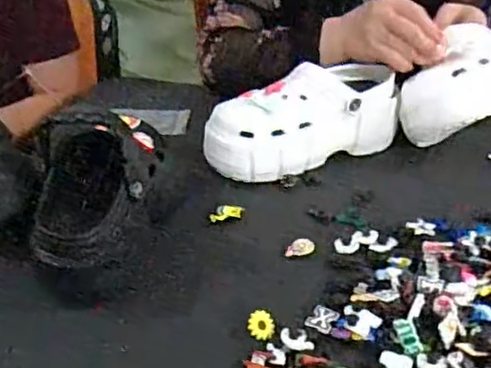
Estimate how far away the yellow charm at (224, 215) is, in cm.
65.7
